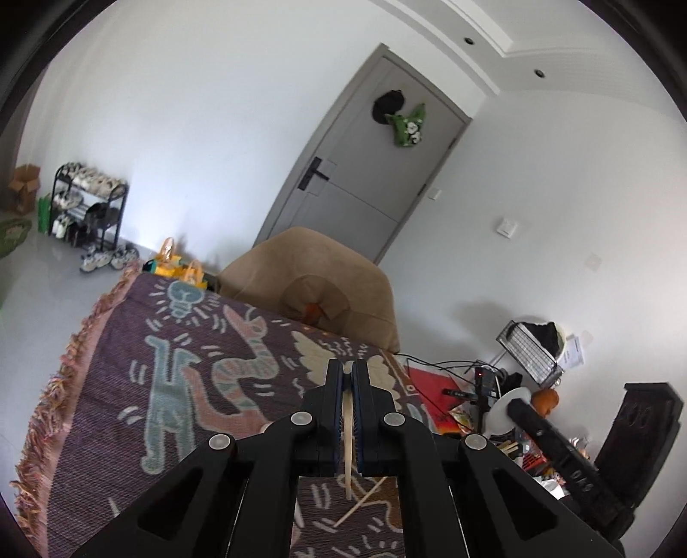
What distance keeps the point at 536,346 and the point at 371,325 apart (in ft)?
1.822

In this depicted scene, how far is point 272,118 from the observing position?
1.268 meters

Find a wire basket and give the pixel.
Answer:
(530, 350)

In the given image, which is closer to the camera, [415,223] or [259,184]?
[259,184]

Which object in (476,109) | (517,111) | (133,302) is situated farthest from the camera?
(476,109)

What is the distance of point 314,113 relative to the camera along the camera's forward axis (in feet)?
4.292

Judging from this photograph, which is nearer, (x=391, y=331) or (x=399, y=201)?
(x=391, y=331)

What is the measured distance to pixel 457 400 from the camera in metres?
0.723

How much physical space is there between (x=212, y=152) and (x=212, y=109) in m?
0.285

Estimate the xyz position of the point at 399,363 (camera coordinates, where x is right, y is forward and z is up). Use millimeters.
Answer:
(150, 721, -183)

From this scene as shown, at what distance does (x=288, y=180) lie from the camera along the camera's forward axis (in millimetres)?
1508

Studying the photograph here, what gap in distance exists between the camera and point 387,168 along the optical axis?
5.282ft

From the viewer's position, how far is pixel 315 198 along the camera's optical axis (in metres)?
1.618

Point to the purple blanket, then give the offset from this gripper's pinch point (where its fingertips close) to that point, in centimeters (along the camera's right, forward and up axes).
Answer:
(142,365), offset (-29.0, 15.6, -6.0)

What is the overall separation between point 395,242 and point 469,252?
711 millimetres

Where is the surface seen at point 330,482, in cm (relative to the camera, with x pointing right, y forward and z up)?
(-2.1, 31.1, -26.2)

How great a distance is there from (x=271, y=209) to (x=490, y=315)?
1.397 m

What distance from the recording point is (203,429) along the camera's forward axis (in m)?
0.277

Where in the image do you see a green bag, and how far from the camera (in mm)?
(408,127), 1382 mm

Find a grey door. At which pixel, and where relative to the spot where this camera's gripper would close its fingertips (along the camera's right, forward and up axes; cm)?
[365,172], offset (13.1, 146.6, 86.4)

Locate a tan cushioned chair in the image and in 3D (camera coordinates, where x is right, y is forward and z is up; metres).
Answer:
(326,275), at (-0.056, 0.794, 0.070)

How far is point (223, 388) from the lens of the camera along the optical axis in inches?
13.90

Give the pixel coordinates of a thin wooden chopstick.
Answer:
(349, 451)
